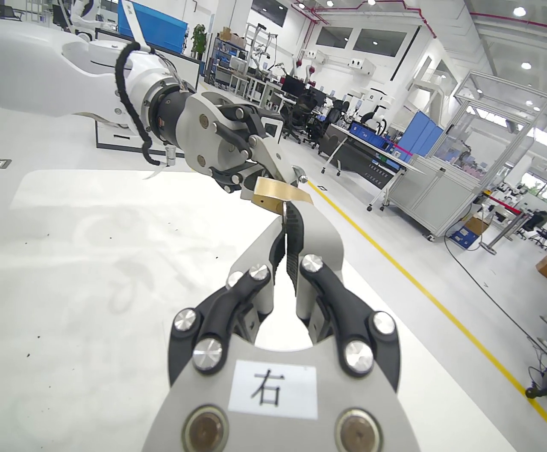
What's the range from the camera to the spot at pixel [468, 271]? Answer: 2.240 meters.
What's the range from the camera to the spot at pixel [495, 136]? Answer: 2.113 meters.
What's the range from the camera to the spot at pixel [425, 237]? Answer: 2.624 meters.
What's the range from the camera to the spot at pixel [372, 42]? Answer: 5.064 meters.
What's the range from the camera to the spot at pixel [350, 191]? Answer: 3.062 meters.
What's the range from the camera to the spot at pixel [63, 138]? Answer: 1.713 meters.
